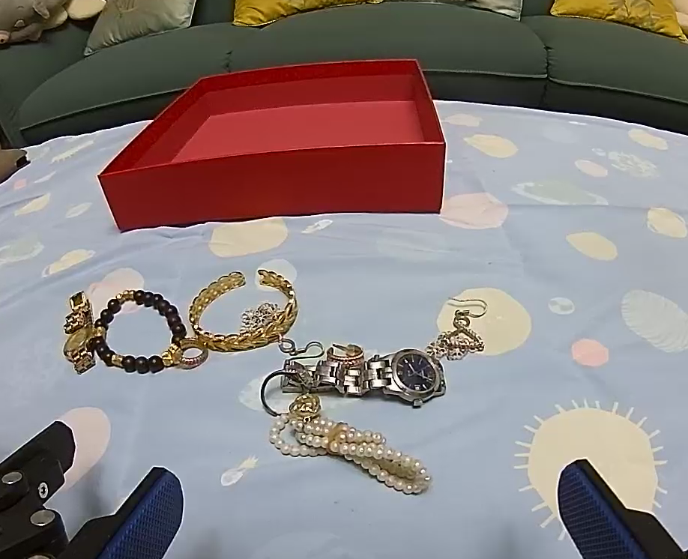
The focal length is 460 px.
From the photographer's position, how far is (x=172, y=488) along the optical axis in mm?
104

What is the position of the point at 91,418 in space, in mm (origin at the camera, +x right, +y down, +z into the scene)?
(-126, 65, 196)

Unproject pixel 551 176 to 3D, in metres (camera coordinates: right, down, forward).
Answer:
(0.164, -0.086, 0.337)

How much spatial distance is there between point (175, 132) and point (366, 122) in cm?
18.7

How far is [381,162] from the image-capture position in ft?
0.92

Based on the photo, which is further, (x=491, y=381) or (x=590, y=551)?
(x=491, y=381)

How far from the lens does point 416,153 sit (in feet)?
0.90

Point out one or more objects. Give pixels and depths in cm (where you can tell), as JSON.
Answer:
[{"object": "silver watch", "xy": [389, 374], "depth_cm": 19.3}, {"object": "green sofa", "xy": [291, 48], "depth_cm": 94.3}, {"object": "pearl bracelet", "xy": [355, 452]}, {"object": "red box", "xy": [284, 186], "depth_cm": 29.7}]

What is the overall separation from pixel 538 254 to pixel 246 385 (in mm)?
183

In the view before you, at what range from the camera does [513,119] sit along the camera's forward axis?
16.93 inches

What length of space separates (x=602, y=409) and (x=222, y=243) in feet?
0.79

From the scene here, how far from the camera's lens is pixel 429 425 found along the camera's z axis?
0.18 meters

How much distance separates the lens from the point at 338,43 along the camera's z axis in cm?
92.7

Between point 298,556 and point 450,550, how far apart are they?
54 mm

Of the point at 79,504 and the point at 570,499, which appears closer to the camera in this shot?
the point at 570,499

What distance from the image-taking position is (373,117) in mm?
444

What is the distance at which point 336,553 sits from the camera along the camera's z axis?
14.2 cm

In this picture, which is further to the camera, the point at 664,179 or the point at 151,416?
the point at 664,179
